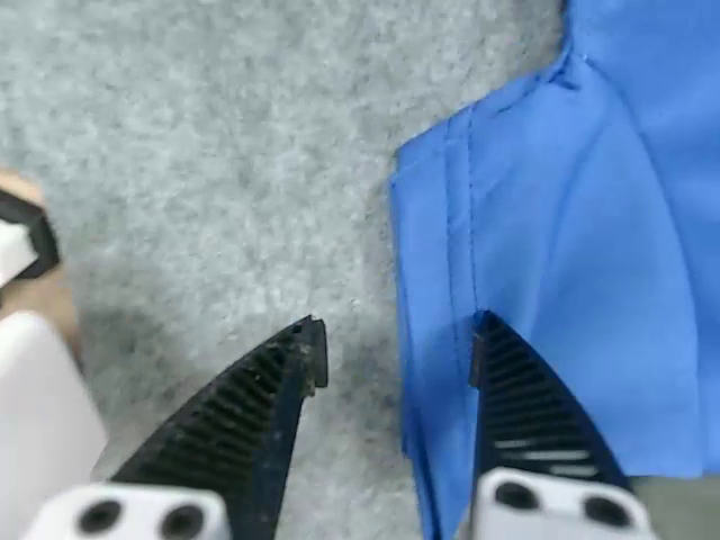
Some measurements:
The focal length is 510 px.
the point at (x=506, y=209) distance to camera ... 12.9 cm
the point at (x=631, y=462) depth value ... 15.0 cm
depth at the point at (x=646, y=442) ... 15.0 cm
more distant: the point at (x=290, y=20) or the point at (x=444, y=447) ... The point at (x=444, y=447)
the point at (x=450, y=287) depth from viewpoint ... 13.7 cm
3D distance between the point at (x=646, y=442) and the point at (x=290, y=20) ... 14.9 cm
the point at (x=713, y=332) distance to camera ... 14.2 cm
